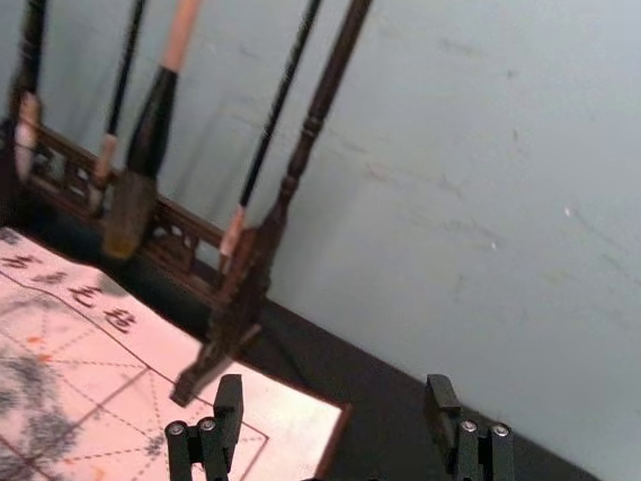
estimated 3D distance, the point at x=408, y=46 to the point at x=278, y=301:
26.7 cm
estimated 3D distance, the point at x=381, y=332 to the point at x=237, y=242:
19.8 cm
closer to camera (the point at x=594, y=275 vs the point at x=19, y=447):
the point at x=19, y=447
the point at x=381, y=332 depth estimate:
43.5 cm
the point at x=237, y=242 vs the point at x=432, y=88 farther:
the point at x=432, y=88
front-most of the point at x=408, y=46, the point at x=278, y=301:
the point at x=408, y=46
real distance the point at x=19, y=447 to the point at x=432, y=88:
37.6 cm
